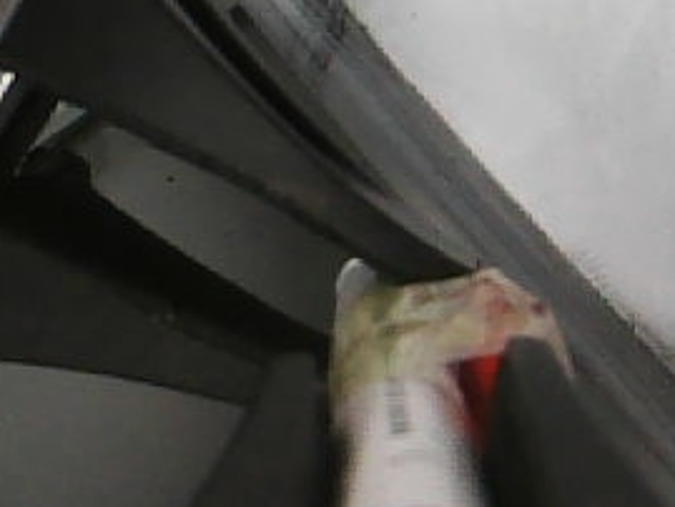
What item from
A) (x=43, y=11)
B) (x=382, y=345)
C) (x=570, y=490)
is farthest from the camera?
(x=43, y=11)

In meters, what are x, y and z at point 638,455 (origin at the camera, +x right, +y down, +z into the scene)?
(0.054, 0.036, 0.225)

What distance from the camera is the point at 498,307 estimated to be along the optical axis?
131mm

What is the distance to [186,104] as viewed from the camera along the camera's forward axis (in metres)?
0.16

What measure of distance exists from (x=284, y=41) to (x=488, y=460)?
20.4cm

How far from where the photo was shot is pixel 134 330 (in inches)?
6.43

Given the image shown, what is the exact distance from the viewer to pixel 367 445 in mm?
97

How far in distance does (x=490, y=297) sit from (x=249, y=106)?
0.04 m

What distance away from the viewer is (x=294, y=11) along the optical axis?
0.28 m

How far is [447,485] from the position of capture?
8.9 cm

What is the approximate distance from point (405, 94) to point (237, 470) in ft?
0.59

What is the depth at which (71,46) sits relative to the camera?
0.513ft

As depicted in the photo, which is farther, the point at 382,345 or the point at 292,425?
the point at 382,345

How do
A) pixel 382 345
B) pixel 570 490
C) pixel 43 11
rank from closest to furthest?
pixel 570 490, pixel 382 345, pixel 43 11

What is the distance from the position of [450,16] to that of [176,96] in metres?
0.10

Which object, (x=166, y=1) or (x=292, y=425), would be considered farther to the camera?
(x=166, y=1)

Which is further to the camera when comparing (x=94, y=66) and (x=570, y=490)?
(x=94, y=66)

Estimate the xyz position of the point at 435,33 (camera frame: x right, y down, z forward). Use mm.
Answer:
(20, -45, 251)

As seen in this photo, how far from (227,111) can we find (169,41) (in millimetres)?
12

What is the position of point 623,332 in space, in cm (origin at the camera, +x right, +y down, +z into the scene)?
(5.3, 1.5, 22.9)

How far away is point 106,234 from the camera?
0.18 meters

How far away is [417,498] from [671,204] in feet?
0.45

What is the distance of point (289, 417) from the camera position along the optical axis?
9.9 cm
